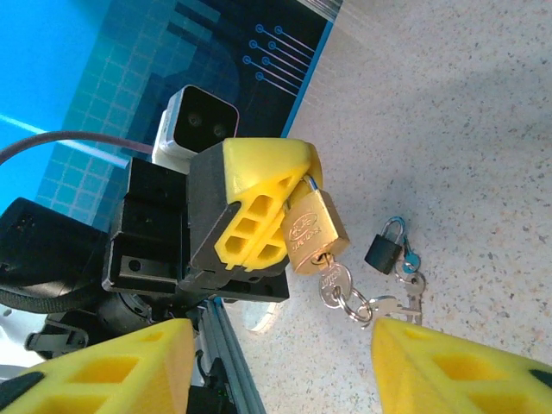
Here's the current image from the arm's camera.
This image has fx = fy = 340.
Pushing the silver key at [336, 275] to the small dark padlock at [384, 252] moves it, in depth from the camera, farther
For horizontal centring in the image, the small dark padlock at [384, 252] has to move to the left.
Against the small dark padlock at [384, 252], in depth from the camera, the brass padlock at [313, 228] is closer.
